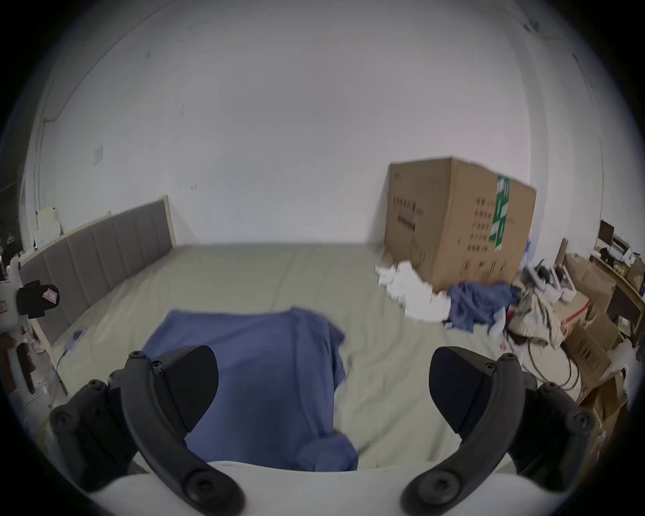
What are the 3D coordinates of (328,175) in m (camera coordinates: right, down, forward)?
(0.034, -0.480, 1.051)

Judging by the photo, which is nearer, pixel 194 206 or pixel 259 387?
pixel 259 387

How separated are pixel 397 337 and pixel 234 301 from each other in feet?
1.750

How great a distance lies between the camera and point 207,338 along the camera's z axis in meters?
0.444

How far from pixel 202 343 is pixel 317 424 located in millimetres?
359

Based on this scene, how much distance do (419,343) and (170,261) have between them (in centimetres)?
127.9

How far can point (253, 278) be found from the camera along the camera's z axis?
764 mm

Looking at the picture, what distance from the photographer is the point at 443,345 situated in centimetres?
42.9

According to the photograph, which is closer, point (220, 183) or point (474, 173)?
point (474, 173)

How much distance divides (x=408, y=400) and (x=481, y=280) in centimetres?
58.8

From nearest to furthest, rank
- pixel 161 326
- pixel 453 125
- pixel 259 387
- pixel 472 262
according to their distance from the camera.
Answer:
pixel 259 387 < pixel 161 326 < pixel 472 262 < pixel 453 125

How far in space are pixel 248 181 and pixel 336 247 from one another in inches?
26.52

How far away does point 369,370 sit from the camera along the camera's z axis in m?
0.385

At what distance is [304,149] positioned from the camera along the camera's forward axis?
0.989 m

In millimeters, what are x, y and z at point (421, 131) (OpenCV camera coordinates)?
(604, -777, 913)

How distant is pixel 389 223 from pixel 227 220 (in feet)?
3.346

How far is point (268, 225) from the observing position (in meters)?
1.167

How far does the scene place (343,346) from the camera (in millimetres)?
456

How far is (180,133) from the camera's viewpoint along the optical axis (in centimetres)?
88.7

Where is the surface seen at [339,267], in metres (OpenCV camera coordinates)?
(0.078, 0.043, 0.876)

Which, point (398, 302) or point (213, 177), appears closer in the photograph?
point (398, 302)

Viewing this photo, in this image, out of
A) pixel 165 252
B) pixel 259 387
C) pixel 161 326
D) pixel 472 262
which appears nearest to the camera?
pixel 259 387

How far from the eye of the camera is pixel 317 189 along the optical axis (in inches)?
42.75
